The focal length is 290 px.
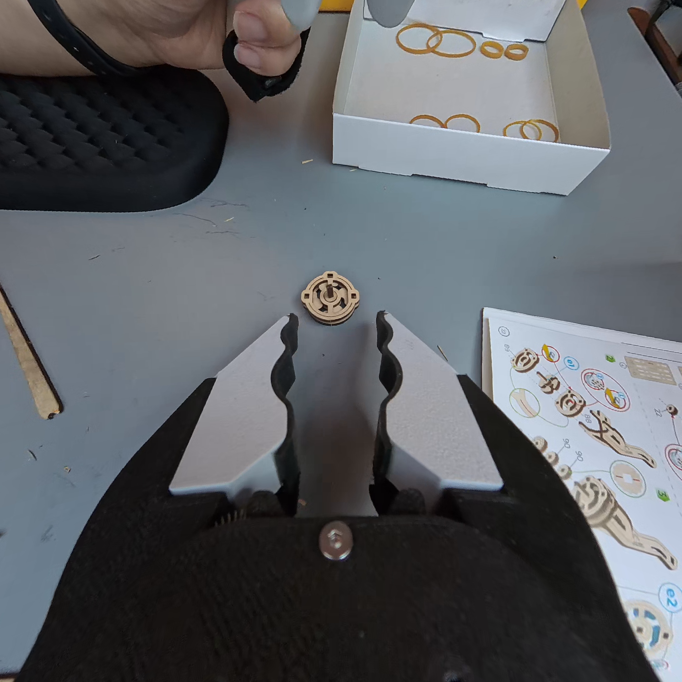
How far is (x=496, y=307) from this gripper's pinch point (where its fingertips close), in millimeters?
96

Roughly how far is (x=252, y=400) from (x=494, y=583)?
67mm

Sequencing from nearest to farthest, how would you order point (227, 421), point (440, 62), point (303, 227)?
1. point (227, 421)
2. point (303, 227)
3. point (440, 62)

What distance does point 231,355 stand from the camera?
15.6 centimetres

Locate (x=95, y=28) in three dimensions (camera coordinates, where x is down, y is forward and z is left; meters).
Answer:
(-0.167, 0.153, 0.131)

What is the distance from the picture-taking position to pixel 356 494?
135 mm

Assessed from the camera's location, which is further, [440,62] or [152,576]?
[440,62]

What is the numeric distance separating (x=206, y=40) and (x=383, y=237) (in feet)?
0.474

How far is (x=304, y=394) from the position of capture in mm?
150

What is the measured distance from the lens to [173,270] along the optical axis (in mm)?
172

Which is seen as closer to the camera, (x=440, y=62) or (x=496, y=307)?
(x=496, y=307)

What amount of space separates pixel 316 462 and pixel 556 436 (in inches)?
4.51

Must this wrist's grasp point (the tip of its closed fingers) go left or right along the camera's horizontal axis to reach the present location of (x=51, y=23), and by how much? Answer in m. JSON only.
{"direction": "left", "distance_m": 0.149}

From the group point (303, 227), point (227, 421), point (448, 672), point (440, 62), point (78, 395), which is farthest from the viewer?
point (440, 62)

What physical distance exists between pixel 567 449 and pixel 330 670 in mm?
142

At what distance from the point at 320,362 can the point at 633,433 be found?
0.157m

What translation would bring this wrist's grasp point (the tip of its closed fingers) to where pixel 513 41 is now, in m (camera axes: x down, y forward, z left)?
(-0.257, 0.106, -0.158)

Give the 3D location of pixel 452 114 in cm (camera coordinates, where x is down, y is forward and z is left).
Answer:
(-17.7, 22.4, -8.7)

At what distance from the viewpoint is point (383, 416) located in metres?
0.079

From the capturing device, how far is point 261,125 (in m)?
0.215

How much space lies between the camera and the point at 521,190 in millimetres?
200

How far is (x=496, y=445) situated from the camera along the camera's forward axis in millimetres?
71

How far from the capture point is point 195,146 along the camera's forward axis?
0.184 metres

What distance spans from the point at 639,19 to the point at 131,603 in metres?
0.534

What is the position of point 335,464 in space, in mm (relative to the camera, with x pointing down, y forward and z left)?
(60, 140, 3)

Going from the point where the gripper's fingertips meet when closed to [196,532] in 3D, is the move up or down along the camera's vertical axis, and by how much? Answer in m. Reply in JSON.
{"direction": "down", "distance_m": 0.050}

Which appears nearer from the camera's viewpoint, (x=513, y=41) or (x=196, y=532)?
(x=196, y=532)
